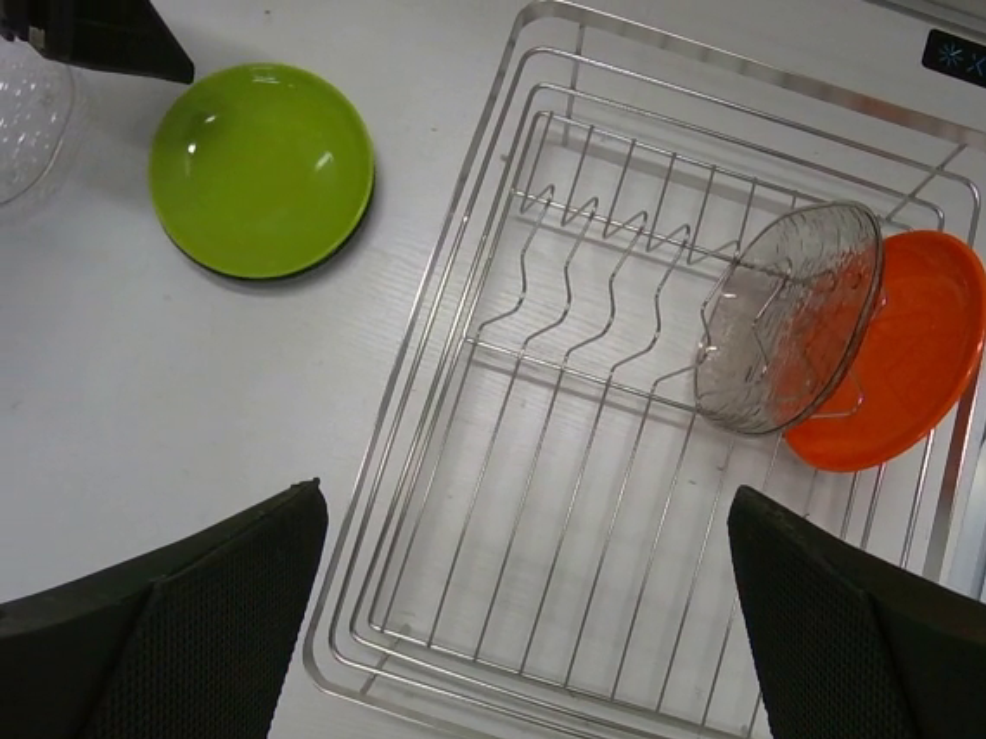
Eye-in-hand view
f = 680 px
I need the approach-axis distance from the fingertips to the orange plate at pixel (917, 362).
Options: 18.1 cm | 35.2 cm

18.1 cm

Please find the distance between the lime green plate at pixel (263, 151) and the gripper's fingertips.
Options: 24.7 cm | 14.1 cm | 8.1 cm | 43.2 cm

43.2 cm

Say whether the arm needs to shift left or right to align with the orange plate at pixel (917, 362).
Options: left | right

right

